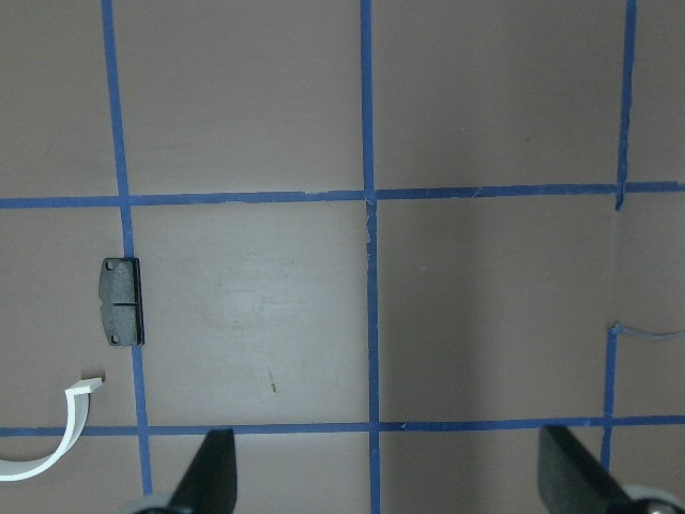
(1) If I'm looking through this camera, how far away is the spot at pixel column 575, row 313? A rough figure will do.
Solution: 50 centimeters
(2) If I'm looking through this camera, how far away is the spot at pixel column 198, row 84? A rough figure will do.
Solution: 47 centimeters
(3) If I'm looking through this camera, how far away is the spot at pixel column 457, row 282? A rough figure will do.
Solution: 50 centimeters
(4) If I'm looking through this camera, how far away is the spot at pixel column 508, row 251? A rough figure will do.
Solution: 49 centimeters
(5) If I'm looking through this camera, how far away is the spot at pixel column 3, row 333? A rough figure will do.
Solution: 51 centimeters
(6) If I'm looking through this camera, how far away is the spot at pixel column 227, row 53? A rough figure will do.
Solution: 47 centimeters
